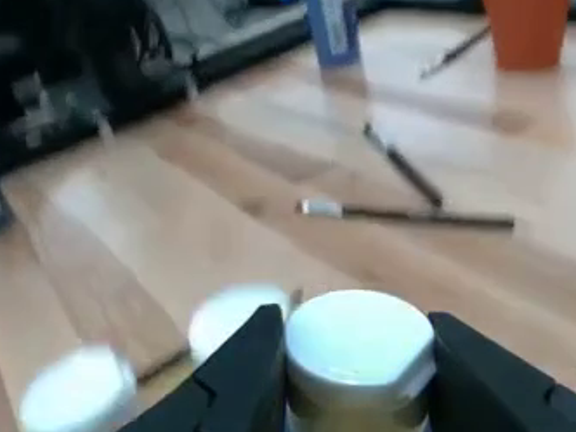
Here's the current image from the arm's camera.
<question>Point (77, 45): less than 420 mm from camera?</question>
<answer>no</answer>
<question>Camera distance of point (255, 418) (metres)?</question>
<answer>0.064 m</answer>
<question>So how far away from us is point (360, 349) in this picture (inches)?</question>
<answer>3.5 in</answer>
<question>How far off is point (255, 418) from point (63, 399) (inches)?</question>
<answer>3.6 in</answer>
